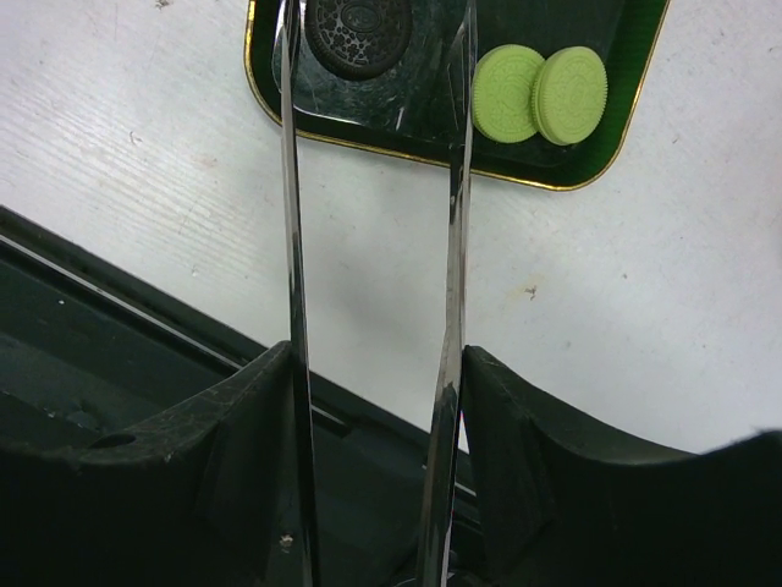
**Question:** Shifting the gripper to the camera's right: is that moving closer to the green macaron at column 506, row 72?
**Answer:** Yes.

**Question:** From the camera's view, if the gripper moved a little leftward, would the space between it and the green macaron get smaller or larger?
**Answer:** Larger.

